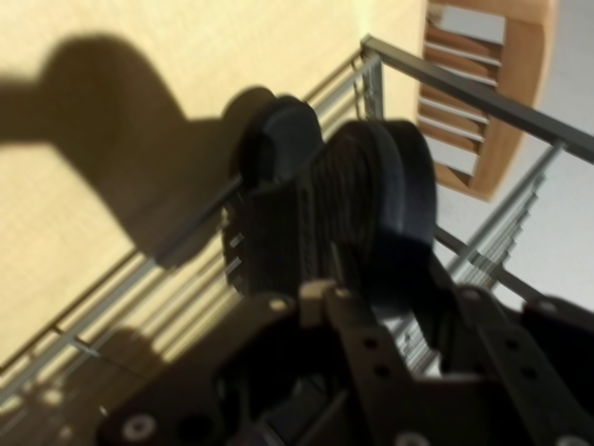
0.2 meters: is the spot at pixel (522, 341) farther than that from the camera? No.
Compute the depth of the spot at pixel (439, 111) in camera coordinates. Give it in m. Approximately 0.894 meters.
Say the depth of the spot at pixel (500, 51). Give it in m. 0.722 meters or so.
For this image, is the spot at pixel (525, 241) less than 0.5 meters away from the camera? No.
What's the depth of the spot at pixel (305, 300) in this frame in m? Looks like 0.131 meters.
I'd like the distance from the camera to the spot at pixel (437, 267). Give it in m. About 0.147 meters from the camera.
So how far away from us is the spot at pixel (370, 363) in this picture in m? Maybe 0.091 meters.
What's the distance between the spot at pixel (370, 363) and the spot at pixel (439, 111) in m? Roughly 0.881 meters.
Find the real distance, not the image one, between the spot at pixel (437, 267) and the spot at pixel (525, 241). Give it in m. I get 1.105 meters.
